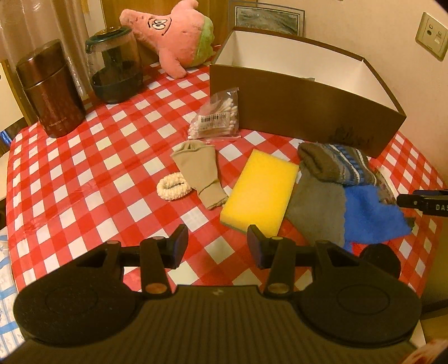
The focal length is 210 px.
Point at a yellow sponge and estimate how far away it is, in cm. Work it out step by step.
Pixel: (259, 198)
Edges: (235, 185), (287, 204)
Size in the image = sqrt((287 - 235)^2 + (204 - 185)^2) = 55 px
Actual size: about 6.7 cm
Depth = focal length * actual size / size in the image = 210 * 6.7 / 55 = 25.6 cm
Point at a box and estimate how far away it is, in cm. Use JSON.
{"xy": [349, 106], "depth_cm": 25.9}
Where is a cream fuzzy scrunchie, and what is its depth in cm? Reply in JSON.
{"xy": [171, 187], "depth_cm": 28.8}
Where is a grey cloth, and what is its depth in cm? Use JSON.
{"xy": [316, 206], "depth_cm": 24.6}
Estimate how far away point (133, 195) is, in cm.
28.1
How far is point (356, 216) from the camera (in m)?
0.240
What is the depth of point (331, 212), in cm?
24.1
